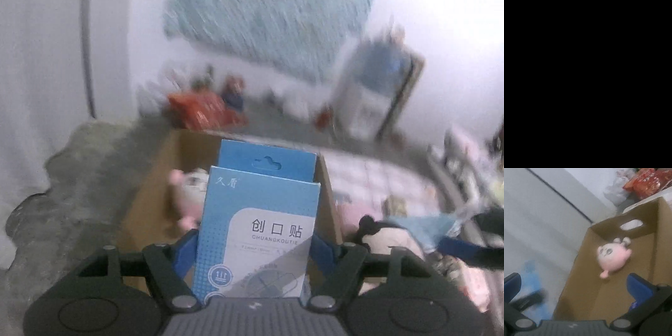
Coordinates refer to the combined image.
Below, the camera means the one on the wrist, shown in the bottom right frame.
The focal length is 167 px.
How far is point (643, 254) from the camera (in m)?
0.467
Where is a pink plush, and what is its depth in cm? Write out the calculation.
Pixel: (612, 255)
Endpoints: (598, 264), (630, 249)
Apparent size = sqrt((630 - 598)^2 + (264 - 249)^2) = 35 px
Real size ≈ 10.8 cm
Distance = focal length * real size / apparent size = 167 * 10.8 / 35 = 51.5 cm
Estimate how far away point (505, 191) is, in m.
1.261
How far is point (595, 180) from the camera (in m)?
1.527
